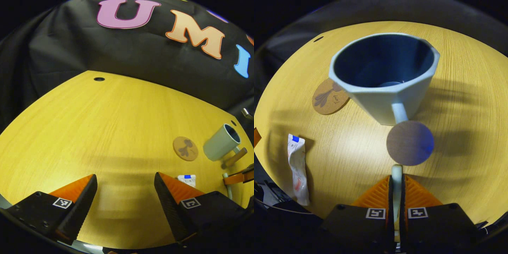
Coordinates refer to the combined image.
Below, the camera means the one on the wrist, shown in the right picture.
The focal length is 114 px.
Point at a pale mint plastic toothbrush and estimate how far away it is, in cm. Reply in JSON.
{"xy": [396, 173], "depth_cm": 11.8}
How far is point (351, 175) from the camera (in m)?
0.13
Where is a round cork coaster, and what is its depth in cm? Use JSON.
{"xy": [330, 97], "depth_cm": 14.6}
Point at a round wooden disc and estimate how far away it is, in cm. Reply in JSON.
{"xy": [410, 143], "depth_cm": 3.9}
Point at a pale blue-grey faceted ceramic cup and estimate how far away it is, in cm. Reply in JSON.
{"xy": [383, 74], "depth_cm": 11.1}
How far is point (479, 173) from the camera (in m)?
0.11
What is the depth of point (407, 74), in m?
0.11
